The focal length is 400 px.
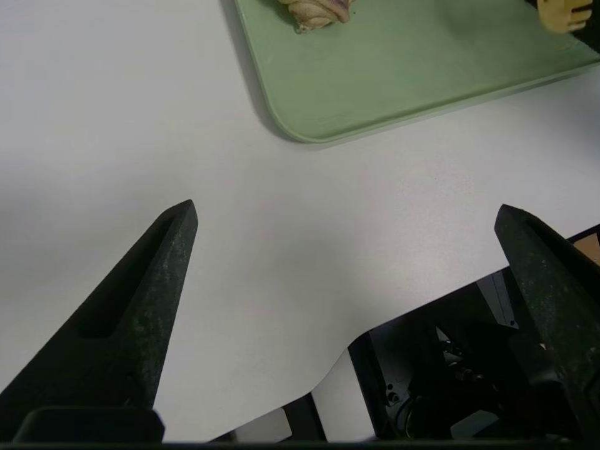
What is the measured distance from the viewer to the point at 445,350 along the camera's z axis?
45.3 cm

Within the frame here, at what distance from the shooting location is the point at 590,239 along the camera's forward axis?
1.709ft

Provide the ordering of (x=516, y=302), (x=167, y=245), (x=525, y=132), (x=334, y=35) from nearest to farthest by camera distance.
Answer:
(x=167, y=245)
(x=334, y=35)
(x=525, y=132)
(x=516, y=302)

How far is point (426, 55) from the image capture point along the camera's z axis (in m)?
0.31

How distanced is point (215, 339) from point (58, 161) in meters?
0.14

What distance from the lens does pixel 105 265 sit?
0.25 metres

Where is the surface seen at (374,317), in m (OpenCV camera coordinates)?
(0.056, 0.070, 0.300)

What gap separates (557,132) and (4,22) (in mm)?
422

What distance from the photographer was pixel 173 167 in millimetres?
260

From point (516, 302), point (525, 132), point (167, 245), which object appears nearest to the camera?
point (167, 245)

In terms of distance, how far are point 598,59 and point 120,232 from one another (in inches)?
17.21

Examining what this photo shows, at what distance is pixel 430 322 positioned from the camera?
17.49 inches

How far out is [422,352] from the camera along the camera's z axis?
446mm

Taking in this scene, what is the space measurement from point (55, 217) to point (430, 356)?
38.9 cm

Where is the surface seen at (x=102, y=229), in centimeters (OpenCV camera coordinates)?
(-12.0, 0.3, 24.7)

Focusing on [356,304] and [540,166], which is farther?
[540,166]

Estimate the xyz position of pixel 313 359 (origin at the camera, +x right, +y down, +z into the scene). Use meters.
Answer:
(0.010, 0.095, 0.286)

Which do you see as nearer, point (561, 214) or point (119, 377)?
point (119, 377)

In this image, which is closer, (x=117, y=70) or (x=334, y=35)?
(x=117, y=70)

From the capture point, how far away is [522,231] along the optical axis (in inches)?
4.17

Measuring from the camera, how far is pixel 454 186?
32.2 cm

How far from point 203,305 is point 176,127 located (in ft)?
0.38

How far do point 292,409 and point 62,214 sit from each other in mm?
272
